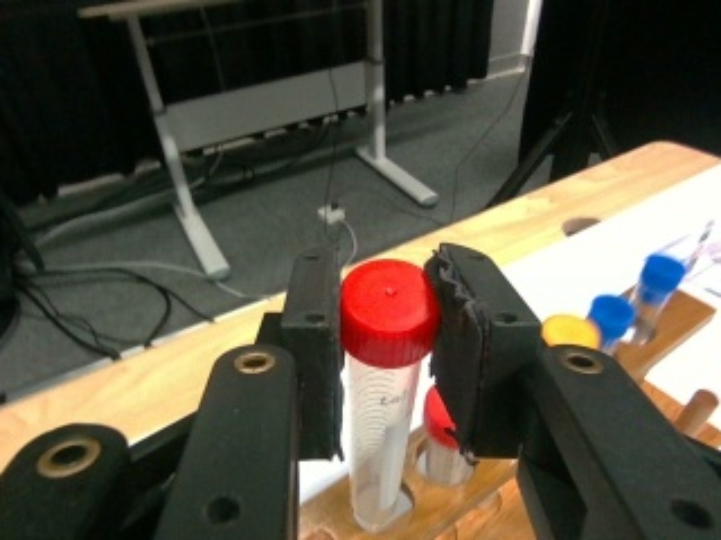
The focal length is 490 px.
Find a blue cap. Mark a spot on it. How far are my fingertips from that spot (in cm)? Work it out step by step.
Where the fingertips would meet: pixel (387, 298), depth ≈ 11.2 cm
Blue cap: pixel (611, 311), depth ≈ 19.5 cm
Forward = object depth − fingertip depth = 19.5 − 11.2 = 8.3 cm
Right of the fingertips ≈ 9.8 cm
Down from the fingertips ≈ 1.0 cm
Distance = √(forward² + right² + down²) = √(8.3² + 9.8² + 1.0²) = 12.9 cm
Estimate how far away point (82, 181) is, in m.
1.882
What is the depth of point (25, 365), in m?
1.191
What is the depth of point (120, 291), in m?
1.404
